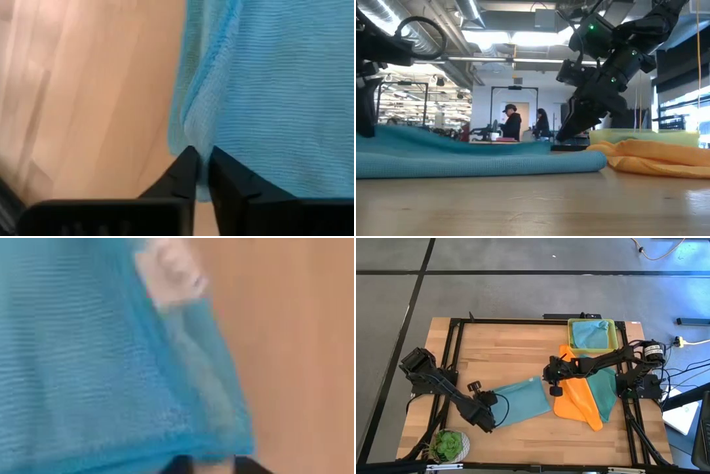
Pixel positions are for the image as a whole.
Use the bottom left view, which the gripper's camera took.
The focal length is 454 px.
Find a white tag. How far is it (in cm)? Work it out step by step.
Position in the image: (176, 269)
Opposite edges: (137, 272), (192, 248)
Span in pixels = √((192 - 137)² + (272 - 248)²) = 60 px
Real span ≈ 2.3 cm
Depth = focal length × real span / span in pixels = 454 × 2.3 / 60 = 17.4 cm
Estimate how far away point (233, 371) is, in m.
0.157
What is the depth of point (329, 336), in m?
0.166
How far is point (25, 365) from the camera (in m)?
0.149
